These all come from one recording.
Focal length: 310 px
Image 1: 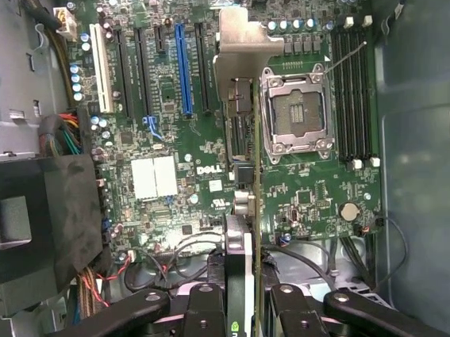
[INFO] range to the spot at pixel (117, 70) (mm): 321
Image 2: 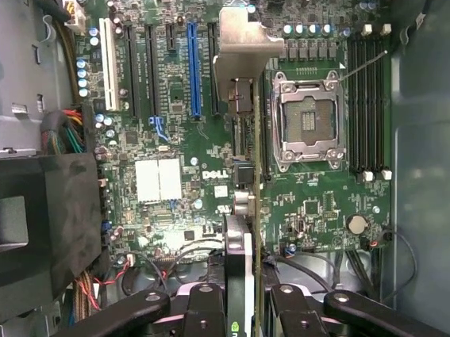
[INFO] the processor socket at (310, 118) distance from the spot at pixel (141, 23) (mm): 195
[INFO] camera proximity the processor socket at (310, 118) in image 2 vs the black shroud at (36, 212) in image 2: black shroud
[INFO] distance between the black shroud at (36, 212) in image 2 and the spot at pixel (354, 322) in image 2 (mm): 193
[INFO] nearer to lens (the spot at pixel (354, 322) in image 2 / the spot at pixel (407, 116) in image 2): spot at pixel (354, 322) in image 2
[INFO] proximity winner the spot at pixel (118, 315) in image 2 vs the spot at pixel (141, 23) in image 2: spot at pixel (118, 315) in image 2
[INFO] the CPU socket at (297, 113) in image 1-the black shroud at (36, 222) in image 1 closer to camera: black shroud
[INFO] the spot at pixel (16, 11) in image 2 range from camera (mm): 225
